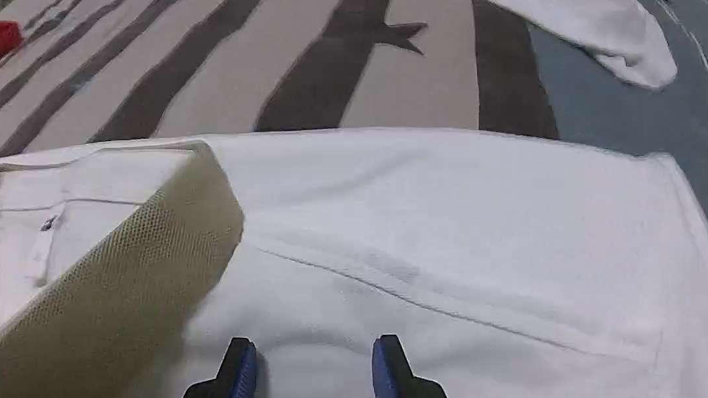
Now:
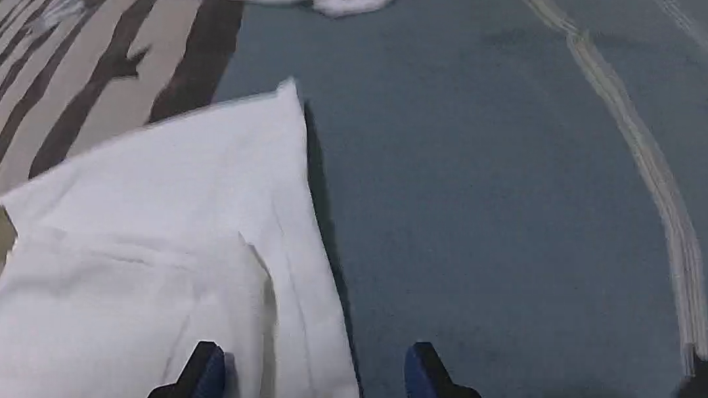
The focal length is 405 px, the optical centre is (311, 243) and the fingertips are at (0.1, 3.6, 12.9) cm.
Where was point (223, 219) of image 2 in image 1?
[635, 306]
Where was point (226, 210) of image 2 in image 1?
[639, 296]
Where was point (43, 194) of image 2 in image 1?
[319, 165]
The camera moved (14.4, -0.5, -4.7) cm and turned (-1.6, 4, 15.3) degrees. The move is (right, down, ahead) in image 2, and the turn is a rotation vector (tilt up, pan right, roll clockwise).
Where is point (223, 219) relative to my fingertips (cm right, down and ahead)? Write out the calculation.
In image 1: (635, 306)
Lens distortion: too large to triangulate
Depth ~ 16.1 cm
Right of the camera = (x - centre x) * depth / focal length = (223 - 311) * 16.1 / 405 = -3.5 cm
Down from the camera = (y - centre y) * depth / focal length = (219 - 243) * 16.1 / 405 = -1.0 cm
From the fingertips = (right, down, depth) - fingertips = (-3.5, -1.0, 16.1) - (0.1, 3.6, 12.9) = (-3.6, -4.6, 3.2) cm
Between the fingers? no
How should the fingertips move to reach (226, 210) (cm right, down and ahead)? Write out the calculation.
In image 1: (639, 296)
Lens distortion: too large to triangulate
Depth ~ 16.2 cm
Right of the camera = (x - centre x) * depth / focal length = (226 - 311) * 16.2 / 405 = -3.4 cm
Down from the camera = (y - centre y) * depth / focal length = (210 - 243) * 16.2 / 405 = -1.3 cm
From the fingertips = (right, down, depth) - fingertips = (-3.4, -1.3, 16.2) - (0.1, 3.6, 12.9) = (-3.5, -4.9, 3.3) cm
Between the fingers? no
